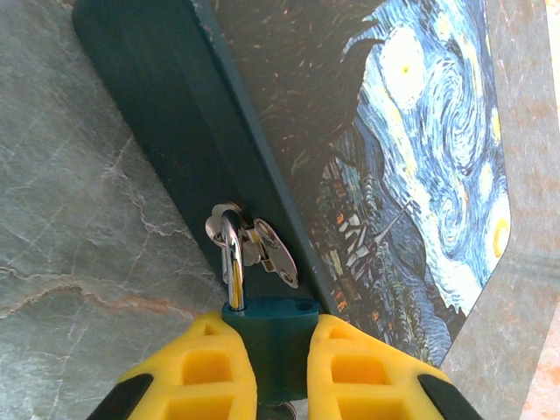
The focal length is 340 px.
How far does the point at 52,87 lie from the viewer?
0.361 feet

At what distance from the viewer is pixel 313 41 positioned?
0.082 m

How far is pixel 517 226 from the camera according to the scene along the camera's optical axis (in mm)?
413

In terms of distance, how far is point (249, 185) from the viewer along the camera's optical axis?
3.40 inches

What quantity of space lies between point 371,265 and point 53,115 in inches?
4.41

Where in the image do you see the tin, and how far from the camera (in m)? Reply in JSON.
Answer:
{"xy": [367, 131], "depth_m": 0.093}

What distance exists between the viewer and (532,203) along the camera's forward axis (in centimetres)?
44.3

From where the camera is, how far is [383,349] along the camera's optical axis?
7.2 cm

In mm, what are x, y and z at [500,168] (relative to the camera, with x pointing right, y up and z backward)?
(102, 18, -158)

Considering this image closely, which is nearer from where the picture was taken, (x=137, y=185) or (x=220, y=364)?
(x=220, y=364)

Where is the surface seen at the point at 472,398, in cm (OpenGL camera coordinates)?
(20.6, -20.9, -36.9)

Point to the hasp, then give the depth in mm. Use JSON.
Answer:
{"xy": [262, 248], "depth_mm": 94}

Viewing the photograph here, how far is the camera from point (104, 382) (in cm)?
12.8

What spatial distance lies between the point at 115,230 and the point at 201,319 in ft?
0.204

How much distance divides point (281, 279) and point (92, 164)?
7.8cm

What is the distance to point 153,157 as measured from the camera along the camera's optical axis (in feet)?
0.410

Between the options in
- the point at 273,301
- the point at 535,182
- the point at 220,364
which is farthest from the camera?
the point at 535,182

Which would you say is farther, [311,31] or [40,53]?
[40,53]

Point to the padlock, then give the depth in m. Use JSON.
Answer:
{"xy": [269, 337], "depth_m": 0.081}

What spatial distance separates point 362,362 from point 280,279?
0.118 ft
